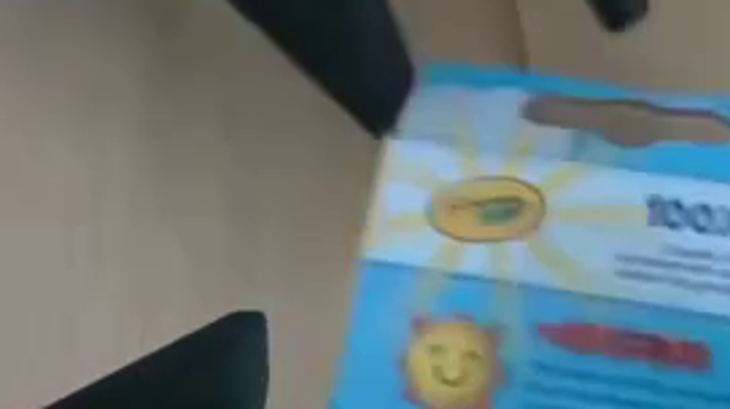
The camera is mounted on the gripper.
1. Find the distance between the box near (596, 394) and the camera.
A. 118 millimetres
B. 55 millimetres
A.
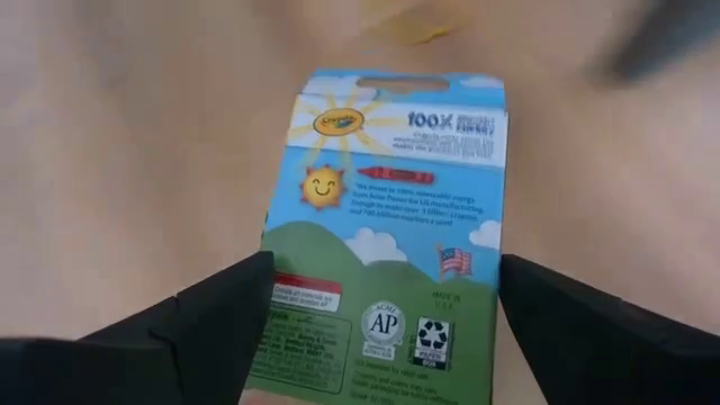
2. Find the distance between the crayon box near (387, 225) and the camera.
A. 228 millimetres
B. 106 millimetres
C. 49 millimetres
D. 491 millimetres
B.
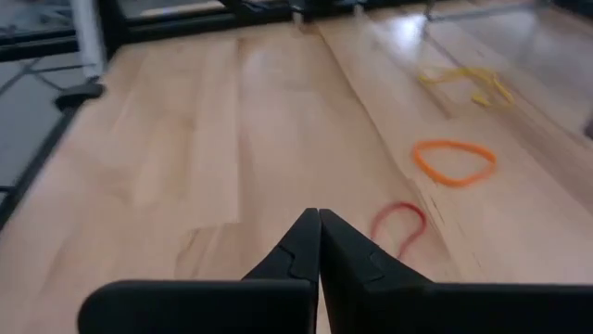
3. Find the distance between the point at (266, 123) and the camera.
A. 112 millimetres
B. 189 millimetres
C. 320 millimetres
C.
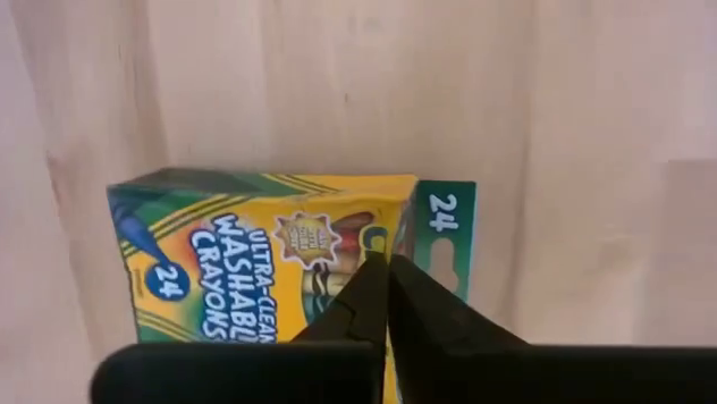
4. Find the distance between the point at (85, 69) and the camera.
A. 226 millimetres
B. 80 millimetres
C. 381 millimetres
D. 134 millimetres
D.
